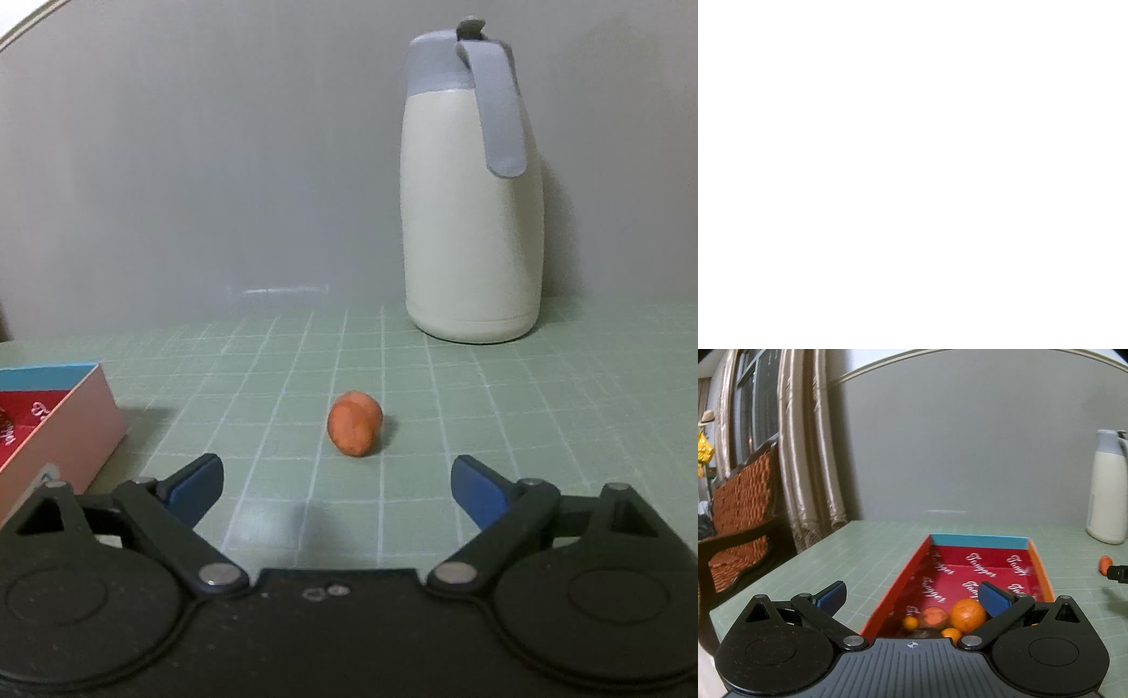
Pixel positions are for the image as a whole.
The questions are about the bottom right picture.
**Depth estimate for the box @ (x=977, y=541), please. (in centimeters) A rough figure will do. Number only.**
31

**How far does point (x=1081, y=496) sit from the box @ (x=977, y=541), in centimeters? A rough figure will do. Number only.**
39

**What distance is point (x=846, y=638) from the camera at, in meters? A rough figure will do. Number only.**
0.06

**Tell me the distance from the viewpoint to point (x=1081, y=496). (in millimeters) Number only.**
396

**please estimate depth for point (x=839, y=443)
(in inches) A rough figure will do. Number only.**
25

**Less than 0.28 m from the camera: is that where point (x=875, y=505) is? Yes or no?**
no

